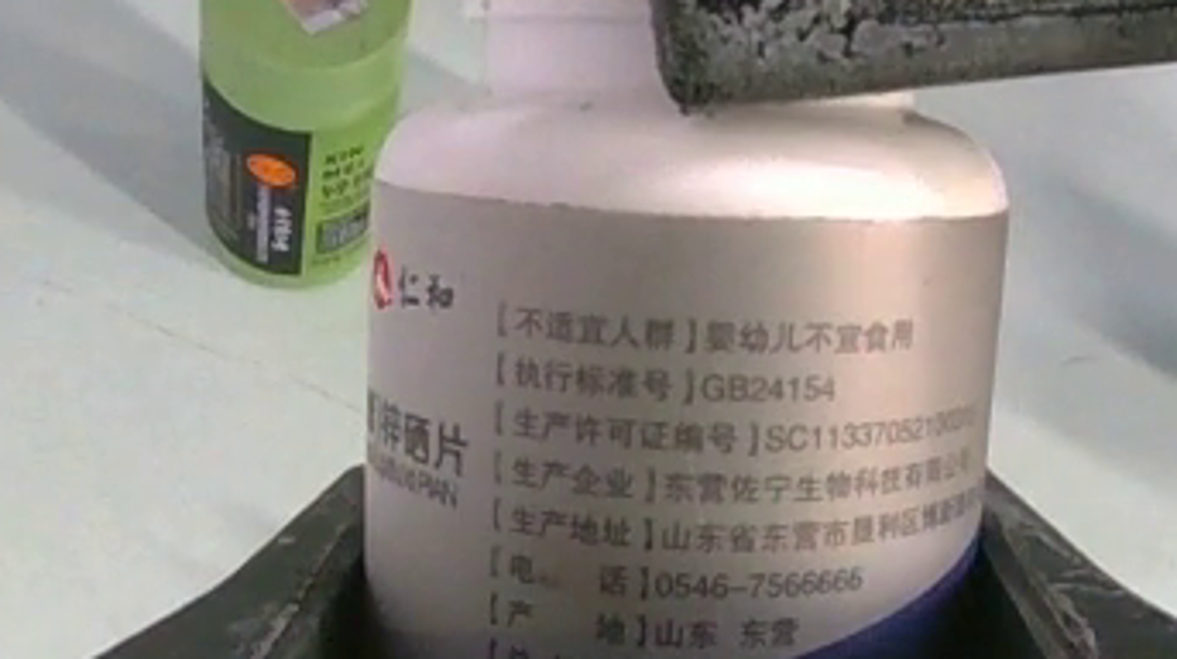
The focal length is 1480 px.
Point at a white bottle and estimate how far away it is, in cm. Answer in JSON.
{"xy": [681, 379], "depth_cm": 10.3}
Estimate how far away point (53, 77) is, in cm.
44.0
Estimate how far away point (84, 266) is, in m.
0.415
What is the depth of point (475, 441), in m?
0.108
